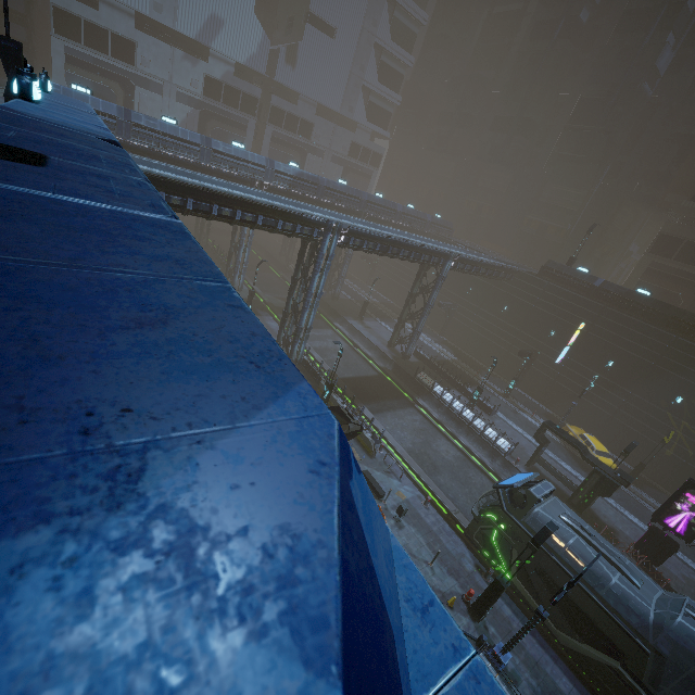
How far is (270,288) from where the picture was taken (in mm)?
47000

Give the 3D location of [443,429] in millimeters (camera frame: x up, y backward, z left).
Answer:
(-6920, -29328, -8111)

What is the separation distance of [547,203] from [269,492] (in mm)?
63301

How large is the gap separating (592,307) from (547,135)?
3318 cm

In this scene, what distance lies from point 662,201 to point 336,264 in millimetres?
42310

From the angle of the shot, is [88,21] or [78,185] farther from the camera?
[88,21]

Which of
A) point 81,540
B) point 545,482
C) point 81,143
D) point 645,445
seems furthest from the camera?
point 645,445

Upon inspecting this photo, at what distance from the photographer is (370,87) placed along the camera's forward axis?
6003 centimetres

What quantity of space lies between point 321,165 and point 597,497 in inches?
2434

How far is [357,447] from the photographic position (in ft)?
73.8

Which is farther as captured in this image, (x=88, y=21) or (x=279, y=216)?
(x=88, y=21)

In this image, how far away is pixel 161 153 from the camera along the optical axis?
94.6 feet

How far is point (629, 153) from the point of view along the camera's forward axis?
146 feet

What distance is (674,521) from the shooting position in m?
20.4

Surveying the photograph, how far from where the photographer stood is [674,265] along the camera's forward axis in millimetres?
41062

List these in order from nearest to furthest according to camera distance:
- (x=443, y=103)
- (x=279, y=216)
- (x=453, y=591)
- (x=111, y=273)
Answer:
(x=111, y=273) → (x=453, y=591) → (x=279, y=216) → (x=443, y=103)

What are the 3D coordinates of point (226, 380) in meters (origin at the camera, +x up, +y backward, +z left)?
(-0.08, -0.87, 0.30)

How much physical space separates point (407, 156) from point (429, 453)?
67.1 m

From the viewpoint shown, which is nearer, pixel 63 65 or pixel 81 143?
pixel 81 143

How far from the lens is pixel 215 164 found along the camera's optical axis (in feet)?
104

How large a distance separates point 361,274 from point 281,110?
1123 inches

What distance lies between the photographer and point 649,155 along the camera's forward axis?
44812 millimetres

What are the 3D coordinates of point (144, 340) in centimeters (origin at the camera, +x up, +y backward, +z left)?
(2, -91, 53)
